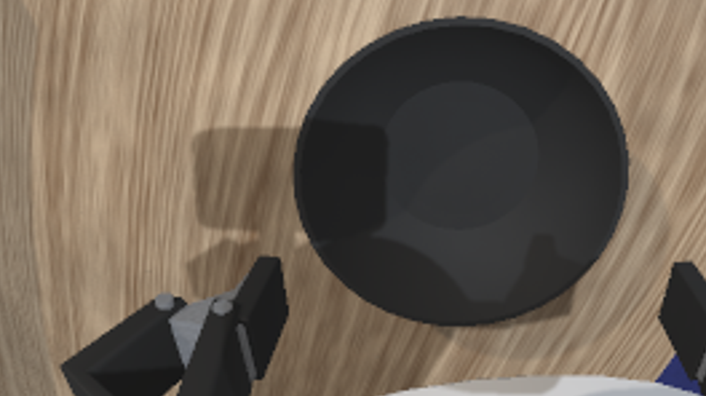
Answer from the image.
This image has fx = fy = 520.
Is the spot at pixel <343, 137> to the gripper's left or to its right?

left

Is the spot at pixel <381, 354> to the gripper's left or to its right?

left

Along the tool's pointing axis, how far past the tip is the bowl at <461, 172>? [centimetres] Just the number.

10.6

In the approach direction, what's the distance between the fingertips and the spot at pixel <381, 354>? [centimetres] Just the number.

10.9

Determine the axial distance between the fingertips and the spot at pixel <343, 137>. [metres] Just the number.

0.092

